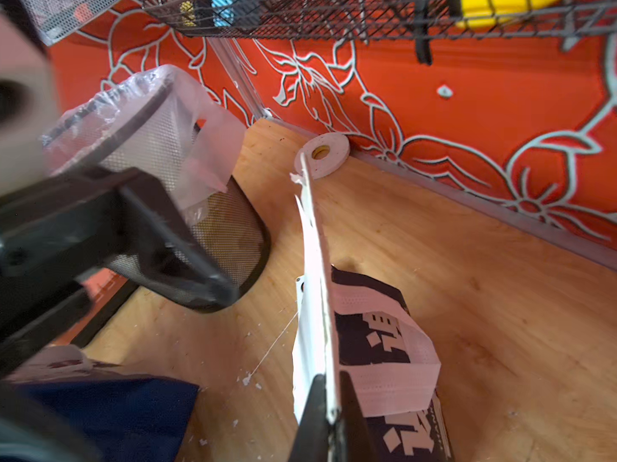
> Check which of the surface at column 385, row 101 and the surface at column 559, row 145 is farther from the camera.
surface at column 385, row 101
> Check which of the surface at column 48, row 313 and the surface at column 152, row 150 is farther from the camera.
surface at column 152, row 150
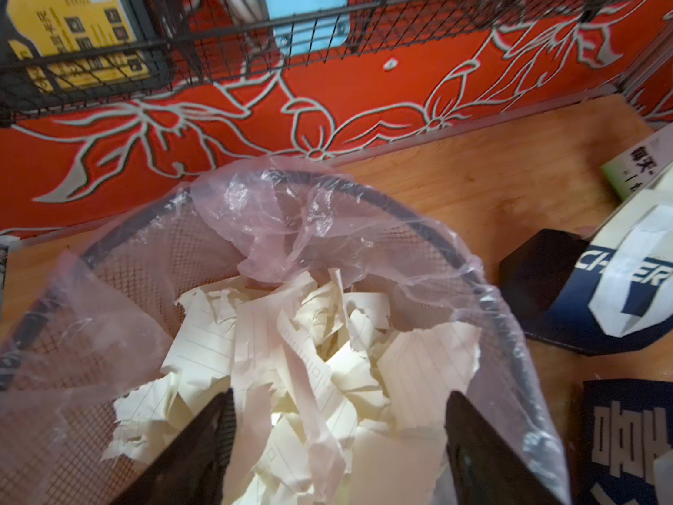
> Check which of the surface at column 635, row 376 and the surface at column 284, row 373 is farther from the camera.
surface at column 635, row 376
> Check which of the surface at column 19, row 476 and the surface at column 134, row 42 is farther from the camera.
surface at column 134, row 42
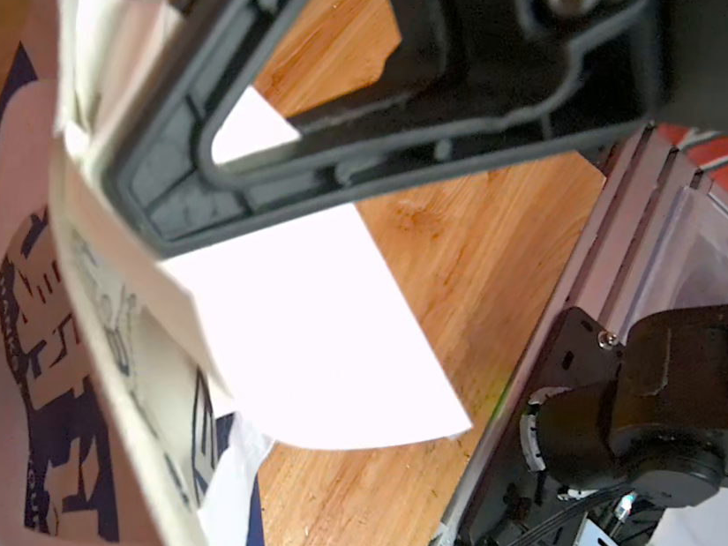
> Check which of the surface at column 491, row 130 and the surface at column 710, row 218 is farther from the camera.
surface at column 710, row 218
